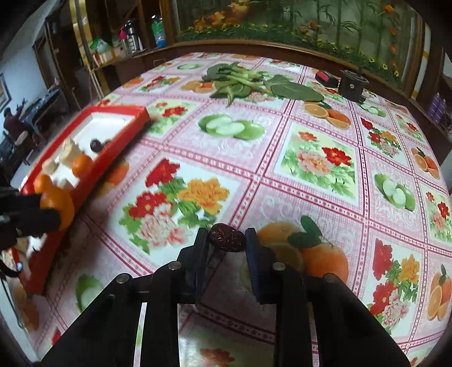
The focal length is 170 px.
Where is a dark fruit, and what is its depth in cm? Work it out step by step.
Position in the image: (225, 237)
Edge pixels: (221, 250), (233, 227)
Apparent size = √((233 - 221)² + (250 - 227)²) = 26 px
Real size ≈ 1.8 cm
Depth = focal length · real size / apparent size = 170 · 1.8 / 26 = 11.8 cm
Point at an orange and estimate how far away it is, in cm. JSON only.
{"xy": [322, 259], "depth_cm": 11.4}
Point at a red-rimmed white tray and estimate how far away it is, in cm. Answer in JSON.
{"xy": [118, 124], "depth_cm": 23.9}
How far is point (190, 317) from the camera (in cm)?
9.7
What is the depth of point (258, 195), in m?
0.151
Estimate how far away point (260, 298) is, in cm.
6.7
